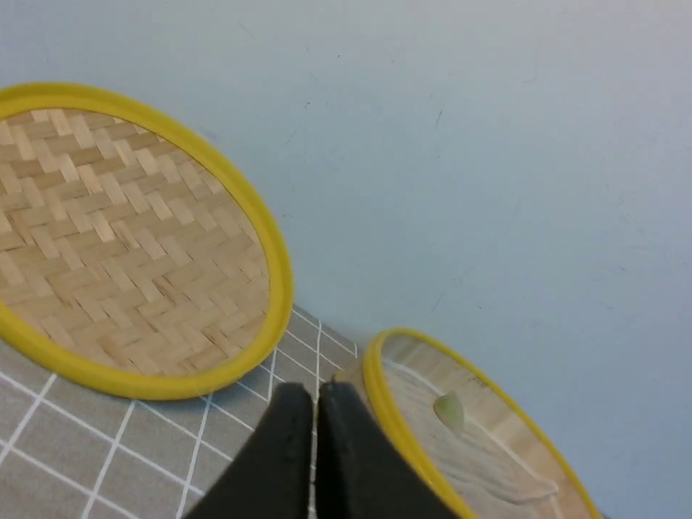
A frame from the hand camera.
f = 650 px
Q: Give the 3D distance separating the lid at [114, 246] and point [661, 112].
A: 47.3 cm
Q: how far away is point [661, 112] from the camera in this shot
A: 59.0 cm
Q: what depth is point [667, 414] at
A: 73.1 cm
